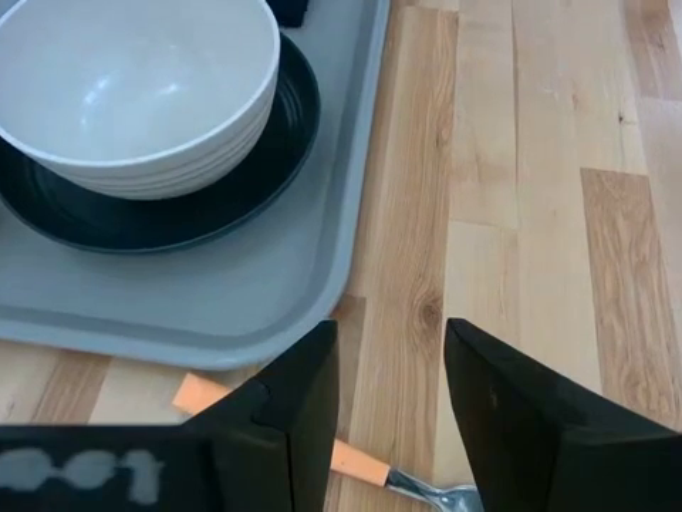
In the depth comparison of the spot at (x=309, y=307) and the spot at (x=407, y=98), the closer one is the spot at (x=309, y=307).
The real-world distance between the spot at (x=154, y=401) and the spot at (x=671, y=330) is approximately twenty-nine centimetres.
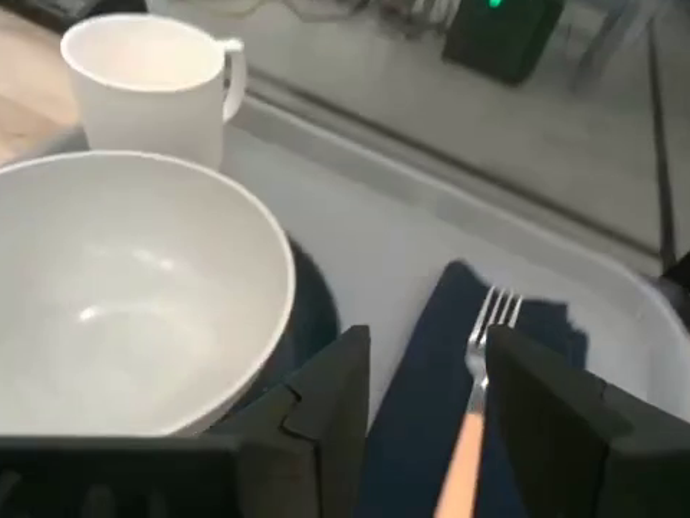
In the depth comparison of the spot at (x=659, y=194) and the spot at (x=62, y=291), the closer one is the spot at (x=62, y=291).
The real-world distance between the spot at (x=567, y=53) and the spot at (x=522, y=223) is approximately three hundred three centimetres.
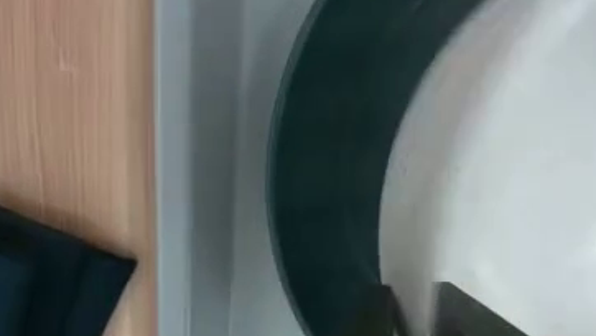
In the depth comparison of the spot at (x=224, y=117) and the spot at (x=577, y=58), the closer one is the spot at (x=577, y=58).
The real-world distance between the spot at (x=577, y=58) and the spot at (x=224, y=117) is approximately ten centimetres.
